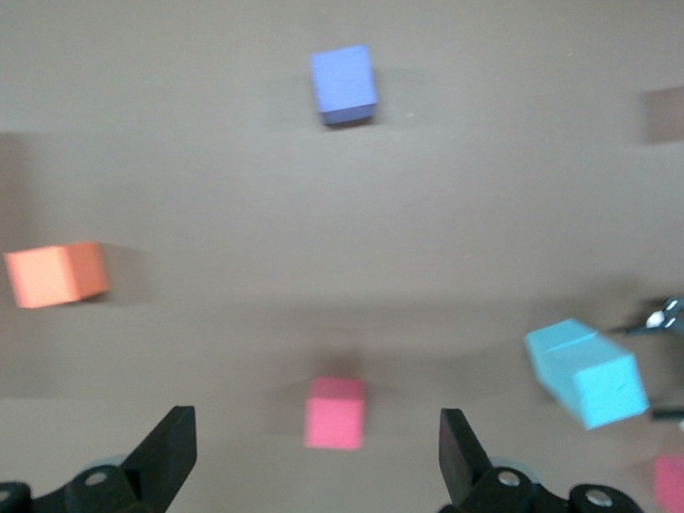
the orange block at pixel (53, 275) in-plane end effector correction = left 0.310 meters and up 0.022 meters
gripper advance to level with the resting blue block at pixel (590, 374) = 0.229 meters
left or right from the gripper to the resting blue block at pixel (590, 374) = right
the orange block at pixel (53, 275) forward distance from tips along the tool axis = 0.289 meters
